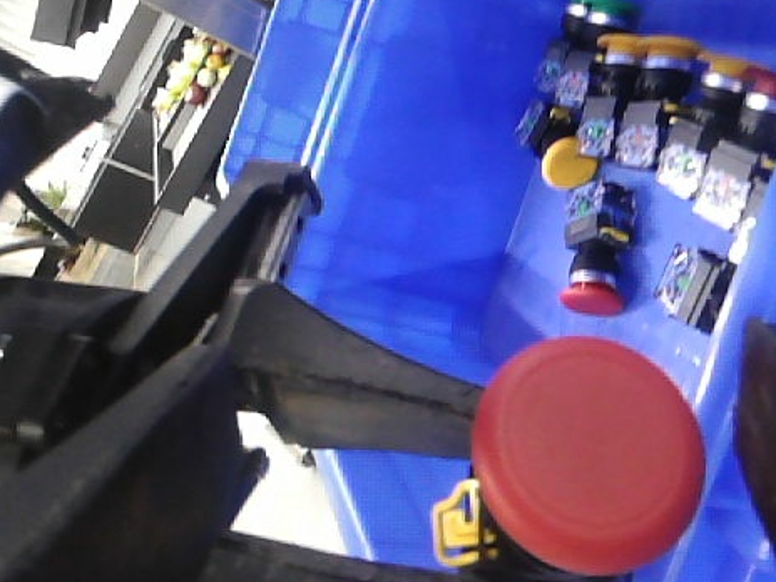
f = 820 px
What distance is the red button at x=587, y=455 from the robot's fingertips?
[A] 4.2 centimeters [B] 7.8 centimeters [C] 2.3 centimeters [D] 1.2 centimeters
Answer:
[C] 2.3 centimeters
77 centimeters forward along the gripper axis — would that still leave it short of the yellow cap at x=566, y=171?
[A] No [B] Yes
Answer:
[A] No
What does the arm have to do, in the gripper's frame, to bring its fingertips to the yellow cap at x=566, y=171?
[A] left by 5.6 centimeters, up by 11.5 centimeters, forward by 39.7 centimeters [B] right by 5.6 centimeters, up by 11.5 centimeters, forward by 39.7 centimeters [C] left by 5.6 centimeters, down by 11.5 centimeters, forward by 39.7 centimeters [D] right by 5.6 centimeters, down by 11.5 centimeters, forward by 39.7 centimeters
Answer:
[D] right by 5.6 centimeters, down by 11.5 centimeters, forward by 39.7 centimeters
